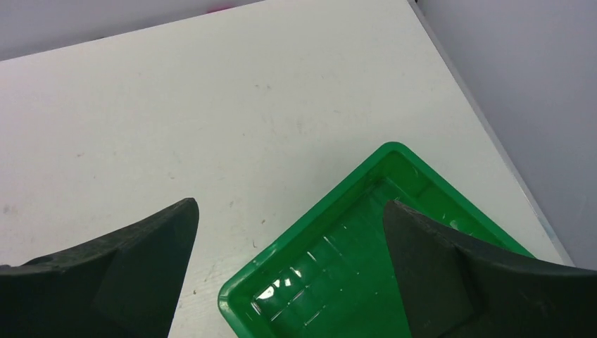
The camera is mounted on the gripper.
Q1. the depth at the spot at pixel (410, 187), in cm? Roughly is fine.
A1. about 35 cm

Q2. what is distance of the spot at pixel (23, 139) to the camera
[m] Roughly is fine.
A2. about 0.42 m

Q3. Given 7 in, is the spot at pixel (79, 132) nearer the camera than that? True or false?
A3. false

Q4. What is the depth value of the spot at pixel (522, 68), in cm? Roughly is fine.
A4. about 37 cm

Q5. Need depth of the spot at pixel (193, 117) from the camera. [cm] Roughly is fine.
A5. about 42 cm

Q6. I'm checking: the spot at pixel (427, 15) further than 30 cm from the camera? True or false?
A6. true

